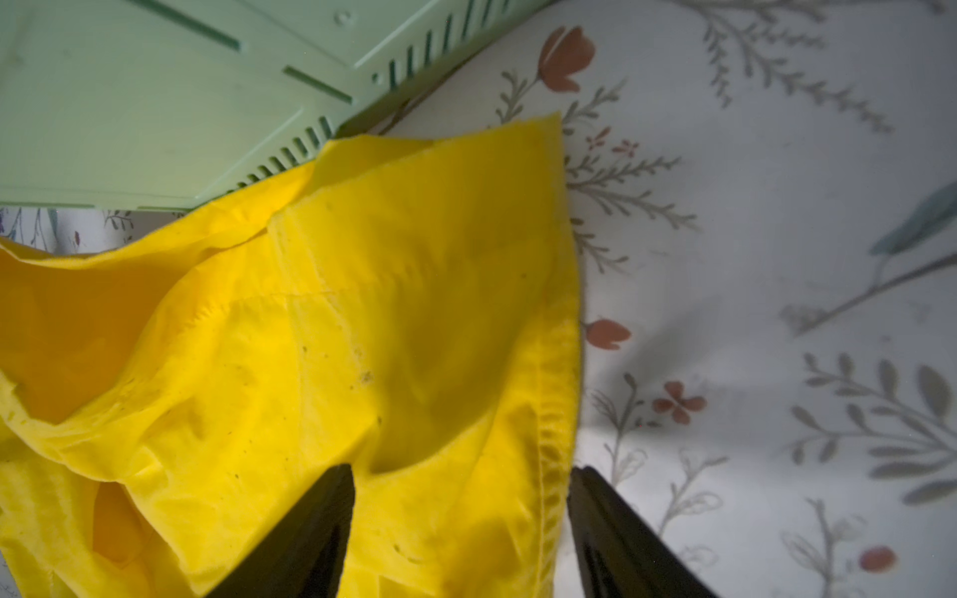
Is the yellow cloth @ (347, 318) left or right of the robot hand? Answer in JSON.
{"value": "left"}
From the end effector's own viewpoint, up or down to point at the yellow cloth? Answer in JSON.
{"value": "up"}
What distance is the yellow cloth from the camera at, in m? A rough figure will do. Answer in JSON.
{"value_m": 0.09}
